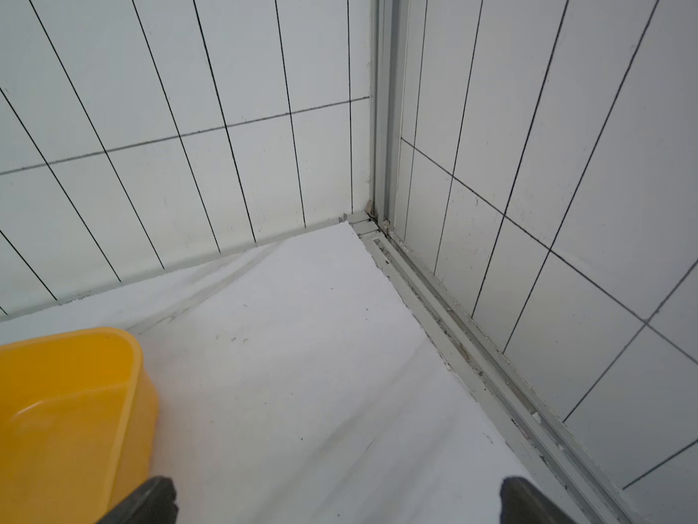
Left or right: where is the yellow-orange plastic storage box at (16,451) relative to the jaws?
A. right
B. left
B. left
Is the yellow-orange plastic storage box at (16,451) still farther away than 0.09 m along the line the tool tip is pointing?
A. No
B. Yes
B. Yes
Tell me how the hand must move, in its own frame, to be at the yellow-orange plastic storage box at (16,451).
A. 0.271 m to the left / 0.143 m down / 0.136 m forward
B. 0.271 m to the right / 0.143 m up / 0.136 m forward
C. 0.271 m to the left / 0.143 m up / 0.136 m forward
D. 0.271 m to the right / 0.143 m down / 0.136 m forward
A. 0.271 m to the left / 0.143 m down / 0.136 m forward
